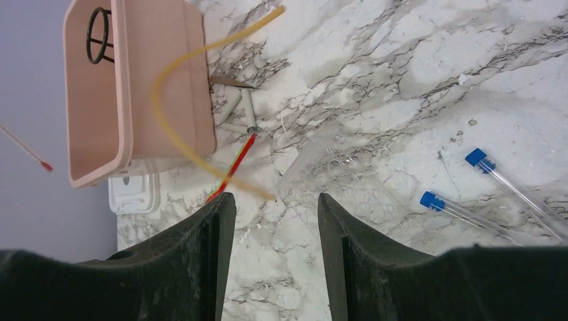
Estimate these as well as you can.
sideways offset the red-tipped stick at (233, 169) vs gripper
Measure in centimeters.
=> left: 6.8 cm
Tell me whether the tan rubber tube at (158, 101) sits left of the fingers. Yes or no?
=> yes
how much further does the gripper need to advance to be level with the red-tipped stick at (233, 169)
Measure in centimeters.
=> 17.7 cm
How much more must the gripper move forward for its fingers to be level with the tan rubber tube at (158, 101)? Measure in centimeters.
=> 21.3 cm
